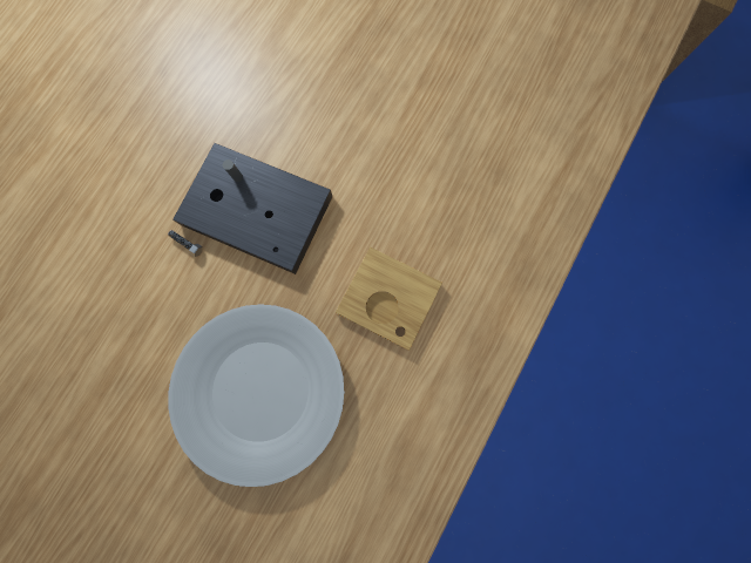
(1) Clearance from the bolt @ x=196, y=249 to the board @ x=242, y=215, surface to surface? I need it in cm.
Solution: 0.9
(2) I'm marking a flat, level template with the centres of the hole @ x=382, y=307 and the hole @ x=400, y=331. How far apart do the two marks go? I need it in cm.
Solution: 3.1
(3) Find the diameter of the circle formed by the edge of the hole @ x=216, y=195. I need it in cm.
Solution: 1.5
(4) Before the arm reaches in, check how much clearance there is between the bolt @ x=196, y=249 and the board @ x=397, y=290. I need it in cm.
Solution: 16.2
